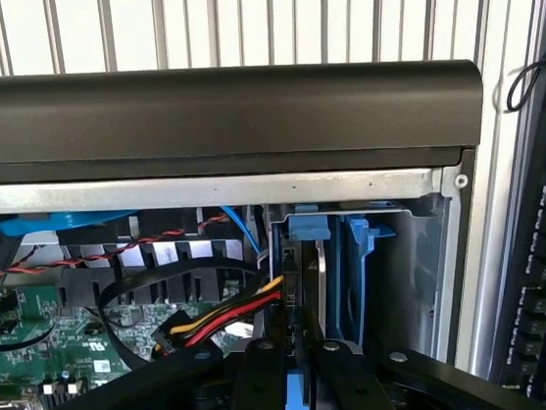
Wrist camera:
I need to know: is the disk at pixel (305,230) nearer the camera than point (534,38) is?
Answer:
Yes
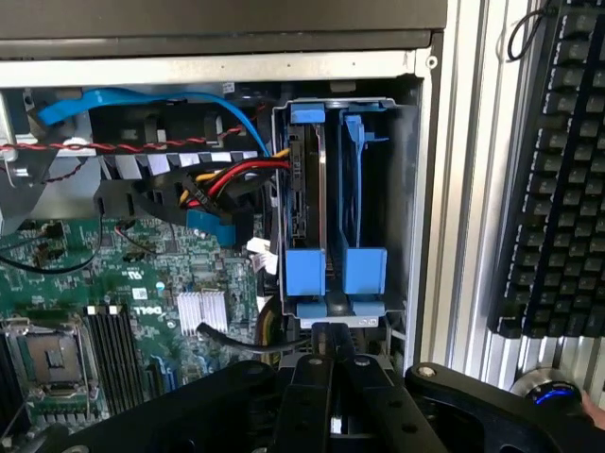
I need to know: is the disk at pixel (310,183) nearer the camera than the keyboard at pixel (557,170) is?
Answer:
Yes
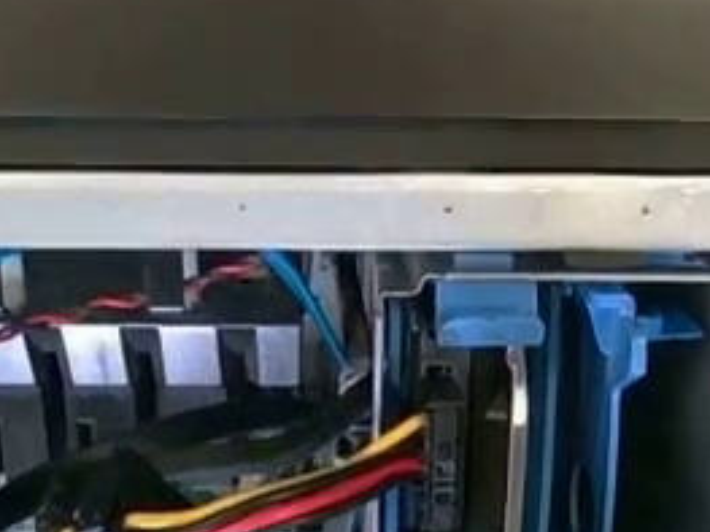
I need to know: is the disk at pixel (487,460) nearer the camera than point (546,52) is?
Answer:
No
